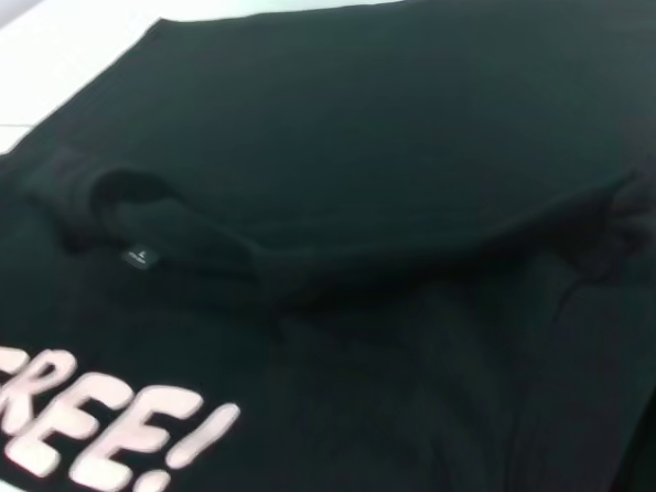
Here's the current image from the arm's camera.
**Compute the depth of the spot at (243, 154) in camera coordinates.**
0.457 m.

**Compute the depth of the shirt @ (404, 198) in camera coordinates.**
0.375 m.

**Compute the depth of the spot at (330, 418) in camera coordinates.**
0.282 m.

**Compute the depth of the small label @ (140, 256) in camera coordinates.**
0.396 m.

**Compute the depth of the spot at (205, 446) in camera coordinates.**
0.287 m.

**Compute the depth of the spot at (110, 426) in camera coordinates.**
0.309 m.

